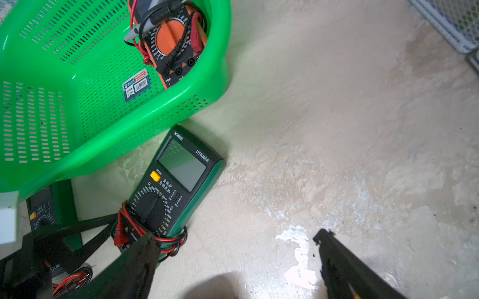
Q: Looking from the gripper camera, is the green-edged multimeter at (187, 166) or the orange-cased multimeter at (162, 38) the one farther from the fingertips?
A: orange-cased multimeter
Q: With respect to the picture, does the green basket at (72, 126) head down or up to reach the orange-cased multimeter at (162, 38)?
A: up
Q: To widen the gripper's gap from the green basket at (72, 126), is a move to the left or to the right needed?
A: right
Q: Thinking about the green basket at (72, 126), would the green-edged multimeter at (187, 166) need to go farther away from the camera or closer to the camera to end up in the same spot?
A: farther
